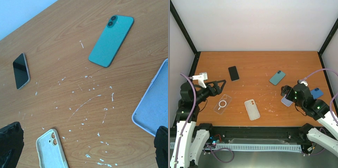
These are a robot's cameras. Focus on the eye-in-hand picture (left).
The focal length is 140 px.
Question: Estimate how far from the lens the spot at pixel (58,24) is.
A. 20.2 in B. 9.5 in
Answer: A

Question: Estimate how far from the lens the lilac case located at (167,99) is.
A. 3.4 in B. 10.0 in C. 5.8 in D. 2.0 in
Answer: B

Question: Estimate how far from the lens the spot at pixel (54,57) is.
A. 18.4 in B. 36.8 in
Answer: A

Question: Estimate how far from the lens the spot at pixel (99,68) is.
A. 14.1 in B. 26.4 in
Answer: A

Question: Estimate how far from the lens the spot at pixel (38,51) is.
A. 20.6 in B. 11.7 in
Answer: A

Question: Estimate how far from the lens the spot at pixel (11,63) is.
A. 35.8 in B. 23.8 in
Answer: B

